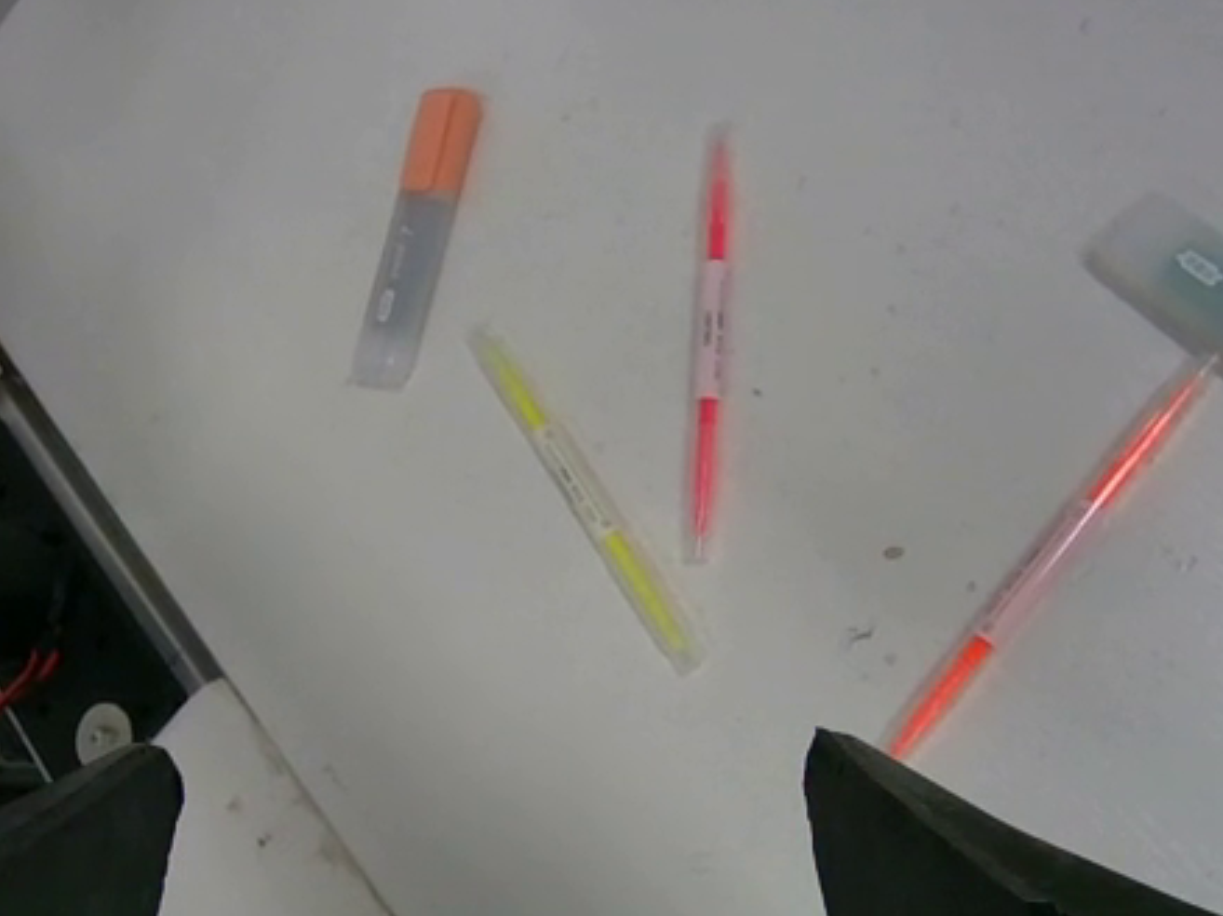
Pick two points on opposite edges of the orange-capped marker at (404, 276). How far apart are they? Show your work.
Physical span ≈ 11.8 cm
Endpoints: (374, 387), (456, 88)
Span in pixels = √((456 − 374)² + (387 − 88)²) = 310 px
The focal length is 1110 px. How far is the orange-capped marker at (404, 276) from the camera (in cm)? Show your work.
Depth = focal length × physical span ÷ span in pixels = 1110 × 11.8 ÷ 310 = 42.3 cm
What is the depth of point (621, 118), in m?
0.400
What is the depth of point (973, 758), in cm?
31.8
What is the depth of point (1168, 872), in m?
0.293
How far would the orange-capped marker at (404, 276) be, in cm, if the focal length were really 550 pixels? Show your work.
Depth = focal length × physical span ÷ span in pixels = 550 × 11.8 ÷ 310 = 20.9 cm
